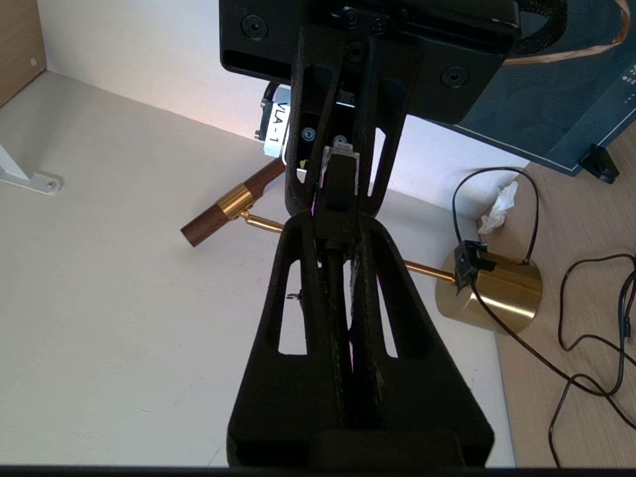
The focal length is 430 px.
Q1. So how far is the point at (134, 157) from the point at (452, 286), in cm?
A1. 55.1 centimetres

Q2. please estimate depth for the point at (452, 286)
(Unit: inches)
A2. 26.2 inches

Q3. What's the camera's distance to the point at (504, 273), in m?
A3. 0.625 metres

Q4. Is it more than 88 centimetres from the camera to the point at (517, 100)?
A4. no

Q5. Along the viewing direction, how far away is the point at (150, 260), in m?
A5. 0.602 metres

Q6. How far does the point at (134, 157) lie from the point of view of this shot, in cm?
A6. 70.5 centimetres

